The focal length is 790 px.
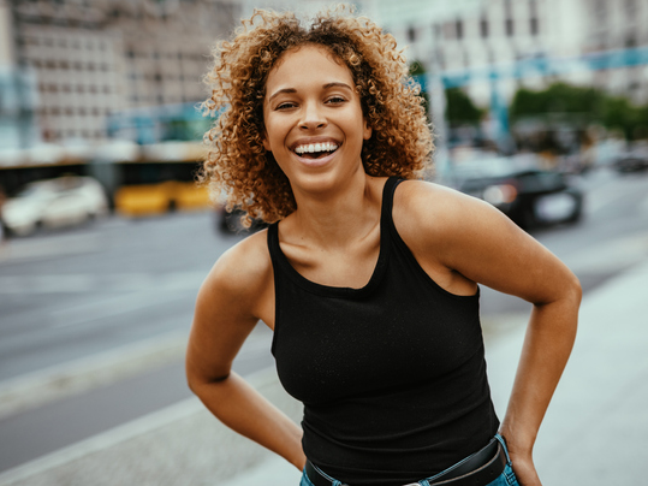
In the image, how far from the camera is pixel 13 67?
6859 cm

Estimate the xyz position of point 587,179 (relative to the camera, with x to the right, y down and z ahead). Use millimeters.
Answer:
(13669, -3278, 40574)

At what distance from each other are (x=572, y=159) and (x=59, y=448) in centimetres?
5070

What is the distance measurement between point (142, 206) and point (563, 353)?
32.9m

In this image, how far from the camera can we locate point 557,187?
56.6 ft

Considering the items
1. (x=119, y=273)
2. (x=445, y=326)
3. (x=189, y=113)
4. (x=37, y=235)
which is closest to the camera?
(x=445, y=326)

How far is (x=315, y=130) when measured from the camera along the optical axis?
1557 mm

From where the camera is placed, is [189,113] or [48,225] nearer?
[48,225]

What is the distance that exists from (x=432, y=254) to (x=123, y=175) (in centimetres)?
3265

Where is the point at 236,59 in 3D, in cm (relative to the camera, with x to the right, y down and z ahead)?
(-19, -40, 173)

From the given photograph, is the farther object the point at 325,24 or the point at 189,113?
the point at 189,113

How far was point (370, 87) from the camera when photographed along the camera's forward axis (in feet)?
5.50

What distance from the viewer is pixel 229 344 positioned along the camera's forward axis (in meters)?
1.82

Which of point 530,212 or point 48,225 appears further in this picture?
point 48,225

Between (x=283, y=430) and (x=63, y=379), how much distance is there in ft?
18.4

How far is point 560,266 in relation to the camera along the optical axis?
1.63 metres

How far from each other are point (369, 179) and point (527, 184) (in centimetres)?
1584

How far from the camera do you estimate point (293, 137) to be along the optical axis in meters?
1.58

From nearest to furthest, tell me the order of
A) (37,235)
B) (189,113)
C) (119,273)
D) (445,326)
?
1. (445,326)
2. (119,273)
3. (37,235)
4. (189,113)

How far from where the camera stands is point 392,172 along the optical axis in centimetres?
179

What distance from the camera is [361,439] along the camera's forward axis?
5.02ft

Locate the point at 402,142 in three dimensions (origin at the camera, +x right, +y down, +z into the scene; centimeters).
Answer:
(18, -23, 176)

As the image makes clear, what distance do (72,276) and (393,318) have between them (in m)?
15.2
